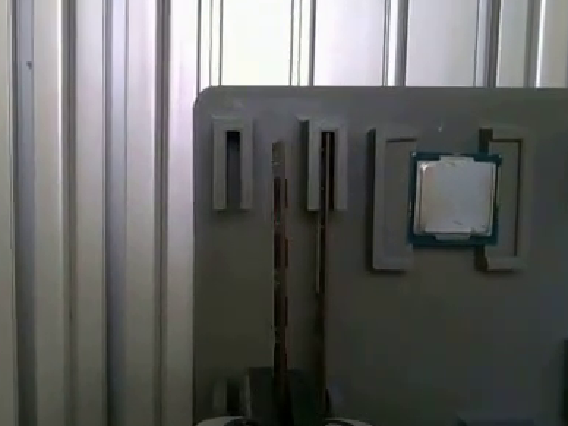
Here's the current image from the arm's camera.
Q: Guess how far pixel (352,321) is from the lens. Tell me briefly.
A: Close to 250 millimetres.
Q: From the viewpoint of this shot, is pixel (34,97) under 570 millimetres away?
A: yes
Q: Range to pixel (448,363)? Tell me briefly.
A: Pixel (448,363) sits about 256 millimetres away.
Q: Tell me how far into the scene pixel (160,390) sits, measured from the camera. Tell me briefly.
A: It's about 254 millimetres away.
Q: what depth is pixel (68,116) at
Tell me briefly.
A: Approximately 239 millimetres.
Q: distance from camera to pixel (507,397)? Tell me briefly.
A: I'd estimate 260 millimetres.
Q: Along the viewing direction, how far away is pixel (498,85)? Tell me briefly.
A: Close to 252 millimetres.
